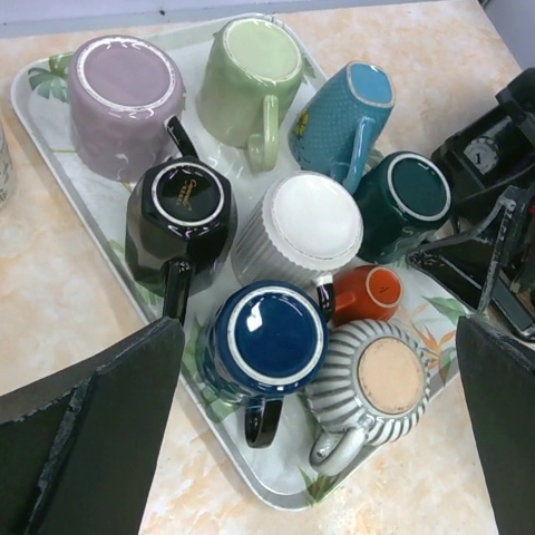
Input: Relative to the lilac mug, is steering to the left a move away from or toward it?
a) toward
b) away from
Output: a)
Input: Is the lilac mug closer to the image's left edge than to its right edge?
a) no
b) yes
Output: b)
